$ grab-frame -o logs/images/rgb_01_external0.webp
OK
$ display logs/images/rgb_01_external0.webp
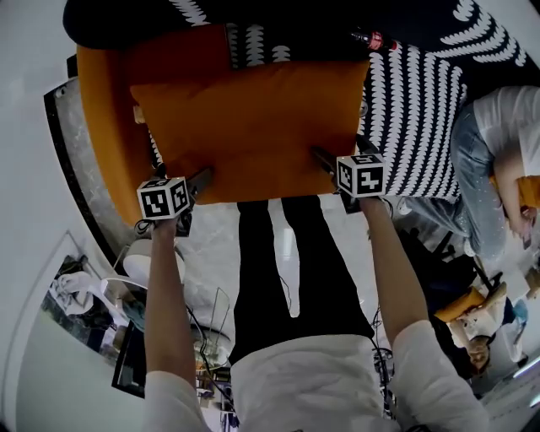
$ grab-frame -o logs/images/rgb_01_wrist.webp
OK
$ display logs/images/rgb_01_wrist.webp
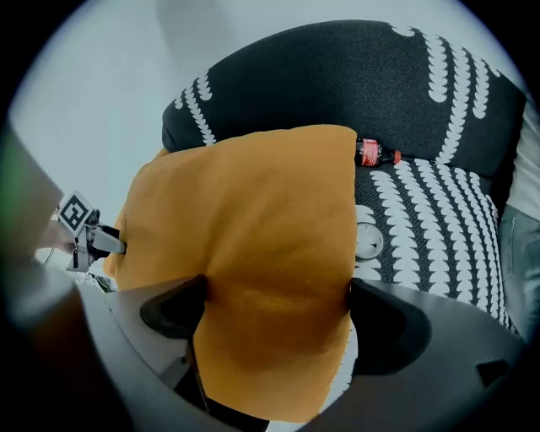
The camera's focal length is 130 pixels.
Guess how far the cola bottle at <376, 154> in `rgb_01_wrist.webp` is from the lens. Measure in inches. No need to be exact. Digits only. 8
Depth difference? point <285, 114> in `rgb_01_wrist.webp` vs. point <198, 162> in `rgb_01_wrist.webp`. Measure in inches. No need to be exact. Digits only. 5
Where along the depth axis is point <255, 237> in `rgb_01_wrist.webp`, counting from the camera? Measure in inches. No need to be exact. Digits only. 4
